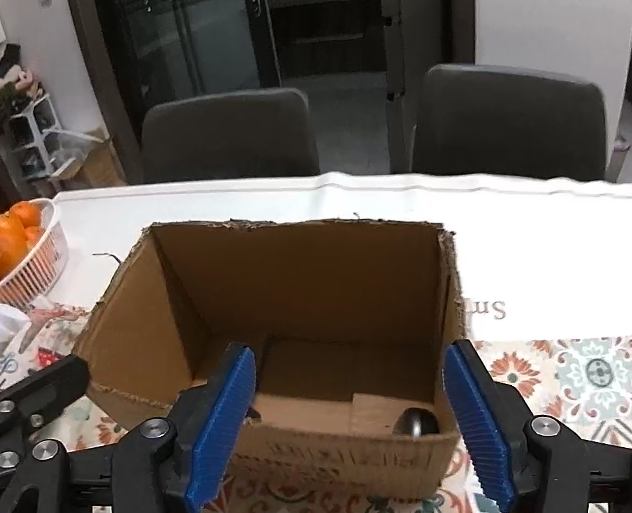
> If you stretched a string from pixel column 103, row 98 straight to pixel column 215, row 414, how long would it be? Answer in cm. No need to be exact.
about 184 centimetres
> How far does pixel column 196, row 468 sit from pixel column 181, row 371? Answer in cm. No need to be exact.
about 30 centimetres
> Which lies at the greater depth: pixel column 181, row 371 or pixel column 57, row 255?
pixel column 57, row 255
> How far back from the lens is pixel column 196, row 468? Answer in cm. No need to be exact.
about 7 centimetres
> Is pixel column 376, row 255 at a shallower depth than pixel column 373, row 150? Reply YES or NO.
YES
> Can you tell me whether pixel column 103, row 98 or pixel column 215, row 414 is closer to the camera?
pixel column 215, row 414
